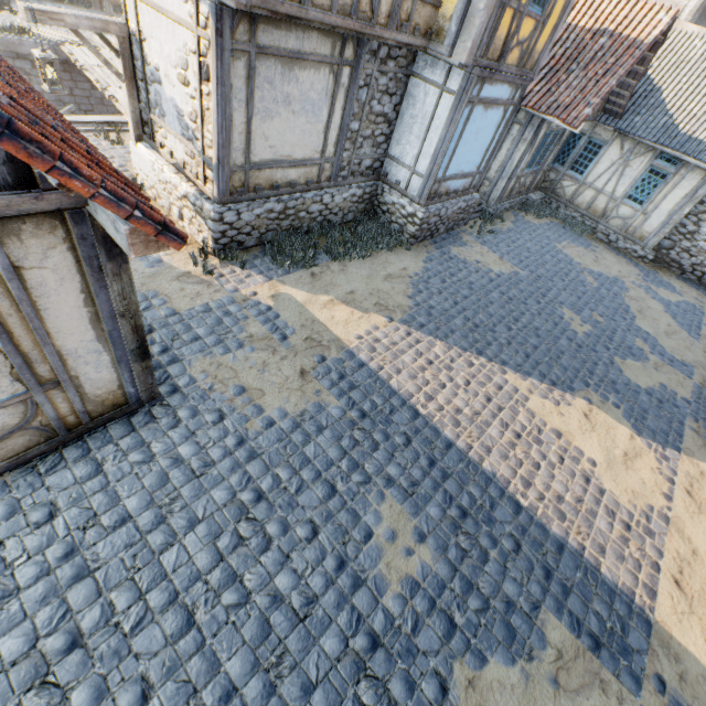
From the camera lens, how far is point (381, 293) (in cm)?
800

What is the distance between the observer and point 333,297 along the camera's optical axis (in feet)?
24.5

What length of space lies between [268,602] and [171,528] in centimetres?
134

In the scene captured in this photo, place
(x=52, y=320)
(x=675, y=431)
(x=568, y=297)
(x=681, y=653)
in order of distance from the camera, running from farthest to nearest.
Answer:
(x=568, y=297) > (x=675, y=431) > (x=681, y=653) > (x=52, y=320)

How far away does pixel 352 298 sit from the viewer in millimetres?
7617

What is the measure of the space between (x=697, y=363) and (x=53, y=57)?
15.8 meters

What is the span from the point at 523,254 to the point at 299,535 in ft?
36.2

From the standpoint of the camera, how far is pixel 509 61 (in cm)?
810

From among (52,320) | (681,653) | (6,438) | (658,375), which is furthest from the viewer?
(658,375)

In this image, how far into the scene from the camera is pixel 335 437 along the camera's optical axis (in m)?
5.25

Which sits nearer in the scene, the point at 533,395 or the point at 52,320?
the point at 52,320

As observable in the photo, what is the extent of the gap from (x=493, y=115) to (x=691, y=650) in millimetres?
10892

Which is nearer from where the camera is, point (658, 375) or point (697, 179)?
point (658, 375)

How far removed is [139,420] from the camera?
15.3 feet

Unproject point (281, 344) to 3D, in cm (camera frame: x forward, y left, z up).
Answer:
(621, 125, 15)

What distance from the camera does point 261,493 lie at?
445cm

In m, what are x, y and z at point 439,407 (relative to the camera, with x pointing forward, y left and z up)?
(6.17, -1.51, -0.95)

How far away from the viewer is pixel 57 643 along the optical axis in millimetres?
3146

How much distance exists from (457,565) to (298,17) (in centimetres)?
785

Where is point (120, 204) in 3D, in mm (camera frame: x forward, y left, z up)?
(2135, 1404, 897)

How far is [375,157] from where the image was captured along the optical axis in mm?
9180

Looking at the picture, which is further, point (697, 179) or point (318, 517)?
point (697, 179)

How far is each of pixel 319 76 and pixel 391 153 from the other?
3231 millimetres
